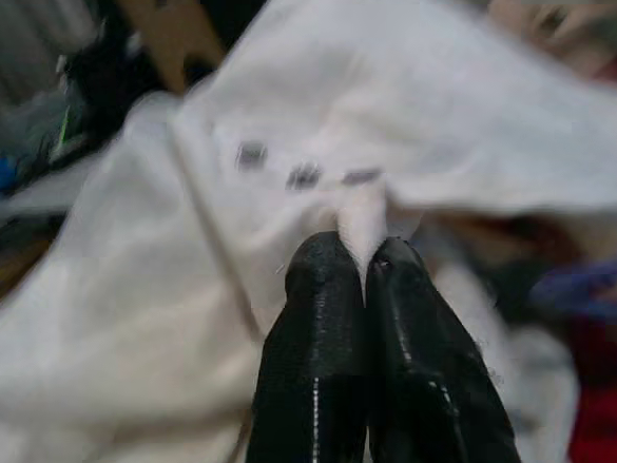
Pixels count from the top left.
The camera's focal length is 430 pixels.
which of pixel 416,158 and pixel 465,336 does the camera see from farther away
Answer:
Pixel 416,158
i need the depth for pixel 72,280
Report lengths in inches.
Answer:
Approximately 6.0 inches
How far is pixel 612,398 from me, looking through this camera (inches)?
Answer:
Approximately 6.0 inches
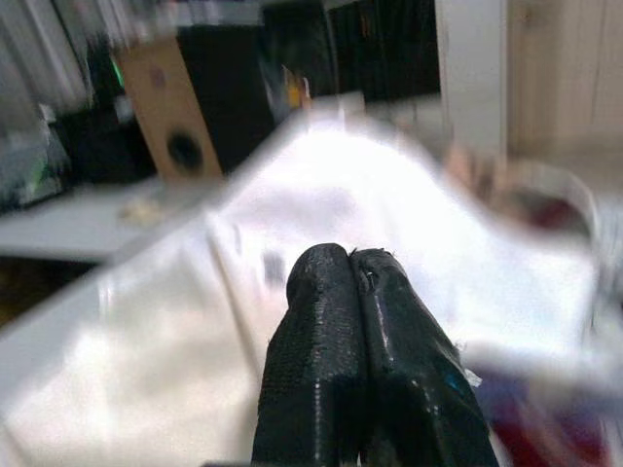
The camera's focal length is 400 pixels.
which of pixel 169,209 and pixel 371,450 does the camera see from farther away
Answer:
Pixel 169,209
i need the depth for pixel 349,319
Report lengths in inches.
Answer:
Approximately 2.6 inches
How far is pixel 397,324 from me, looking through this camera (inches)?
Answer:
Approximately 2.5 inches
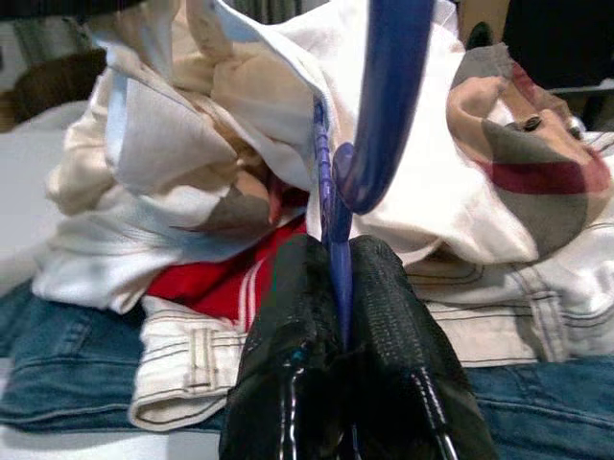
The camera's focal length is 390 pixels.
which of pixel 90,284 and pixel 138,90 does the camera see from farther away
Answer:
Pixel 90,284
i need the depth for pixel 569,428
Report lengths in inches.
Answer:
Approximately 6.7 inches
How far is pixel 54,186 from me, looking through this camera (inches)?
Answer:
Approximately 12.2 inches
